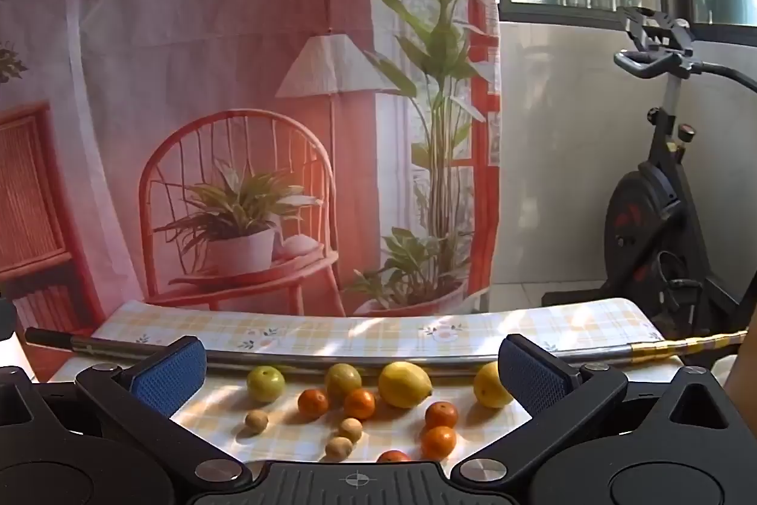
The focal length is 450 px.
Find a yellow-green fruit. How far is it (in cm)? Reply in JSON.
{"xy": [343, 380], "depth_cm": 51.3}
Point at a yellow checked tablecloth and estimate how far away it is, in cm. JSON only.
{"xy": [311, 333], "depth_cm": 67.5}
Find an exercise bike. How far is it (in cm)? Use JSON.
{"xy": [668, 204], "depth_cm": 101.2}
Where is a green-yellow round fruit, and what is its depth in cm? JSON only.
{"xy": [264, 384], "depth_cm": 51.7}
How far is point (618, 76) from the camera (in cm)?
132.5
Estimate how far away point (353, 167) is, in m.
0.964
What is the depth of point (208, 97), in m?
0.767
